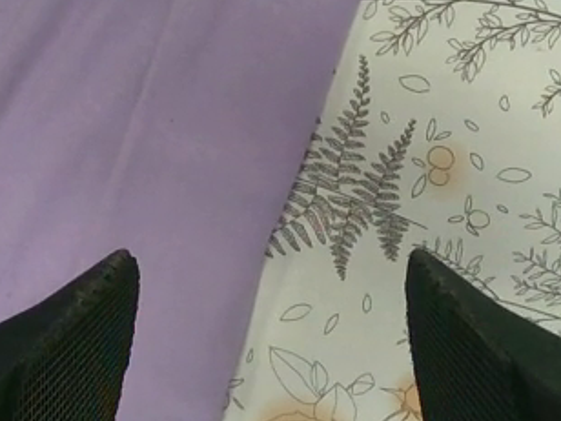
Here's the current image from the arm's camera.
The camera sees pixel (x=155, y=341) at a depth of 10.8 inches.
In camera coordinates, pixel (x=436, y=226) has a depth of 9.7 inches.
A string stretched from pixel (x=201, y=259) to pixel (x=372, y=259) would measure 2.5 inches.
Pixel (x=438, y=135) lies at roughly 9.6 inches from the camera.
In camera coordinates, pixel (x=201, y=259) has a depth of 10.6 inches.
